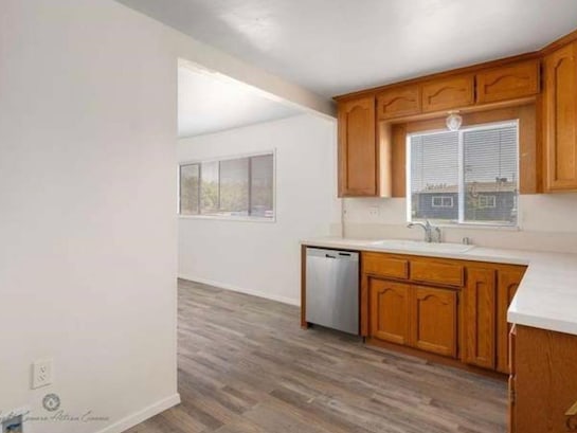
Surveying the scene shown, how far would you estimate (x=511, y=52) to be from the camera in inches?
97.7

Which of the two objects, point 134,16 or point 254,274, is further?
point 254,274

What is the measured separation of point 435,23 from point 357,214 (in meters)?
2.08

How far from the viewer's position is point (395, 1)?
1876mm

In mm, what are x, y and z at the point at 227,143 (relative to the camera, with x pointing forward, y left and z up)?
(5279, 937, 1118)

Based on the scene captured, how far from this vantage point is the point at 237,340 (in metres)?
3.23

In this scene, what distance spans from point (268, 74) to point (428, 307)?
2.35 m

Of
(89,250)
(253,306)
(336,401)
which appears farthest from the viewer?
(253,306)

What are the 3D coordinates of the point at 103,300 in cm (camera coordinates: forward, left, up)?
(189, 100, -45)

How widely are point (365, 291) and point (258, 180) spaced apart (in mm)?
2437

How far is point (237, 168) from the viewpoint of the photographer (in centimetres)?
518

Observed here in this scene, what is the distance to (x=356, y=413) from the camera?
2084mm

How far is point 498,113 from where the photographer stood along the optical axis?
2.92m

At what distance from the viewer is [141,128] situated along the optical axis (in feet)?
6.72

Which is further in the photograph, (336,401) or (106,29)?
(336,401)

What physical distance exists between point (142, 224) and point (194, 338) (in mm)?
1671

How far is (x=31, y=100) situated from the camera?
5.33 ft

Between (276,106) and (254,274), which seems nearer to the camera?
(276,106)

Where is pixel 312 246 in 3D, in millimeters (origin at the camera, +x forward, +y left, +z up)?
(3429, -246, -298)

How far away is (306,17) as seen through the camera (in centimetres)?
204

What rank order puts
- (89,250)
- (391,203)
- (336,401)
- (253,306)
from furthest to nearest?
(253,306), (391,203), (336,401), (89,250)

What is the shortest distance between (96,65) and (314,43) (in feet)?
4.51

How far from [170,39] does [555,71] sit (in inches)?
104
